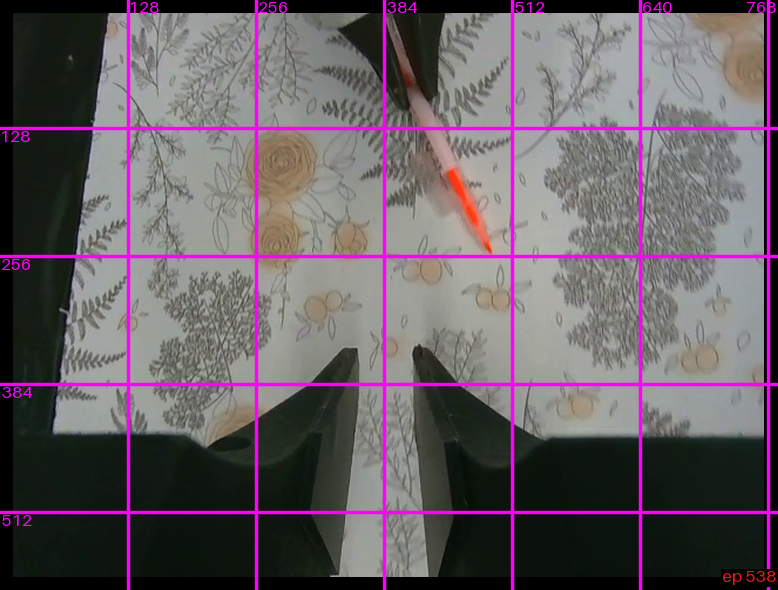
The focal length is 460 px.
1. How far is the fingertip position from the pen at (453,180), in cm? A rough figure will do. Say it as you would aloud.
Eleven centimetres
